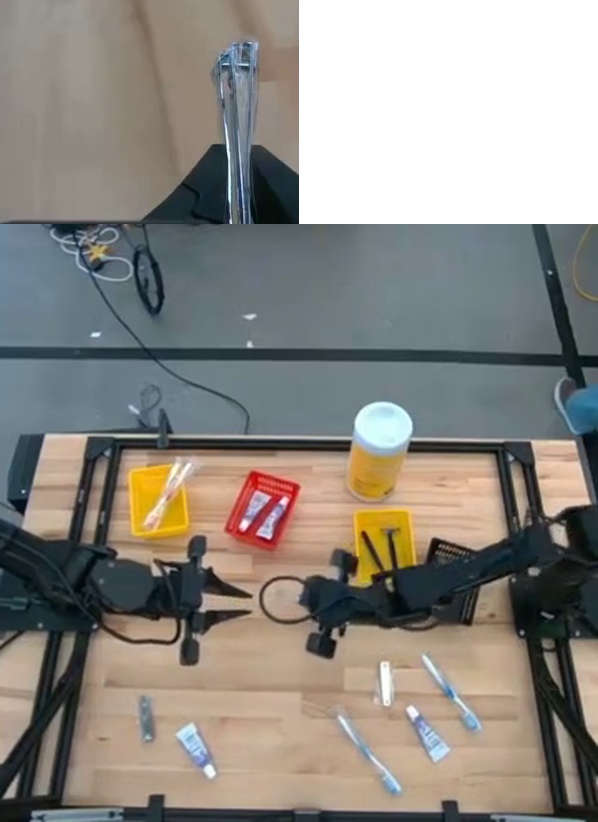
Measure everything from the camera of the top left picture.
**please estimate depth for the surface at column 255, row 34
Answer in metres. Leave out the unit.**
0.239

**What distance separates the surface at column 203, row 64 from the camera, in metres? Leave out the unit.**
0.229

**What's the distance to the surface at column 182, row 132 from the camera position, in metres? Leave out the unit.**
0.208

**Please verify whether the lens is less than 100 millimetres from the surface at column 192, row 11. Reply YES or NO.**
NO

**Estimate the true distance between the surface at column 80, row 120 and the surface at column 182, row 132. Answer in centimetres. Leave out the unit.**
6.5

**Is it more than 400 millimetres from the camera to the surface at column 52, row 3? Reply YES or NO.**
NO

